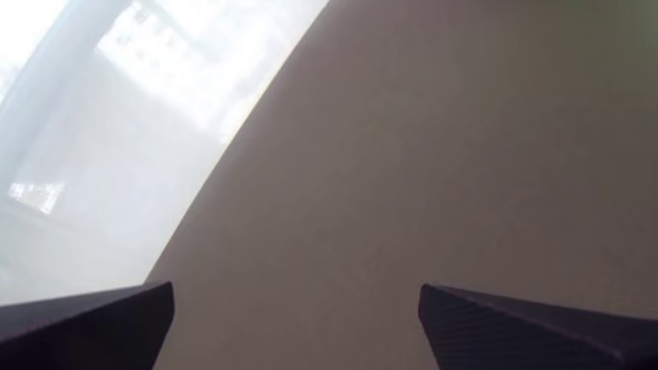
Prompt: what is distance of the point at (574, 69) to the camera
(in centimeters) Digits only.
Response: 31.1

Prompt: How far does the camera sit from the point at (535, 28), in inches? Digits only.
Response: 13.6

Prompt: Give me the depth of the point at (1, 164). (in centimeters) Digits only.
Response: 39.3

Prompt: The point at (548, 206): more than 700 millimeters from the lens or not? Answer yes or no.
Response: no

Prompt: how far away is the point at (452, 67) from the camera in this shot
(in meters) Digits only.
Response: 0.370

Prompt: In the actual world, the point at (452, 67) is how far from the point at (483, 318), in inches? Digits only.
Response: 13.1

